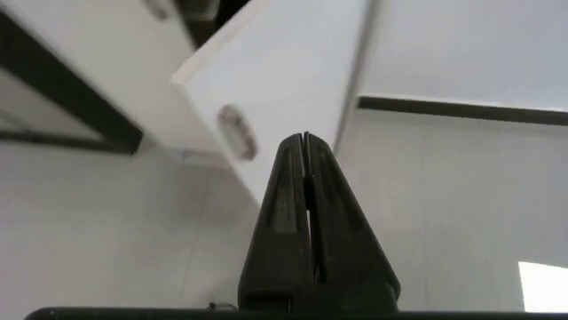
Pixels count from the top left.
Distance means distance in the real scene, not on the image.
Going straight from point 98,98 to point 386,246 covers 102 centimetres.
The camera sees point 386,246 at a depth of 96 centimetres.
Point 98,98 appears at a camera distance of 89 centimetres.
